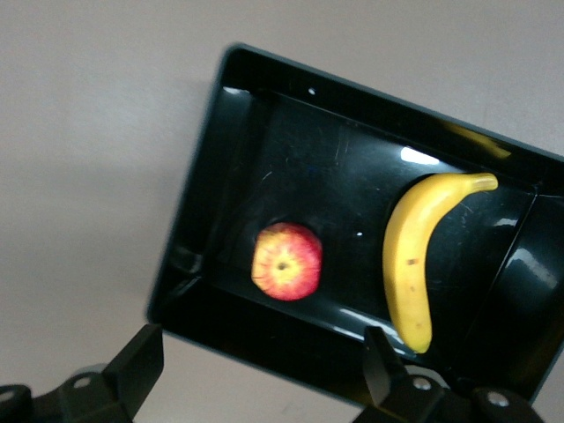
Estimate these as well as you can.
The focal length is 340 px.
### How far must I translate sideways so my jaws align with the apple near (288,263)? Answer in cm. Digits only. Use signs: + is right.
1.3

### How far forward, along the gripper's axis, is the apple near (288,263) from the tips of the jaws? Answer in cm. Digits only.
14.2

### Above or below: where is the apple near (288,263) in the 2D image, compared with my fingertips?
above

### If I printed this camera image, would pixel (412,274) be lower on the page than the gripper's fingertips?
no

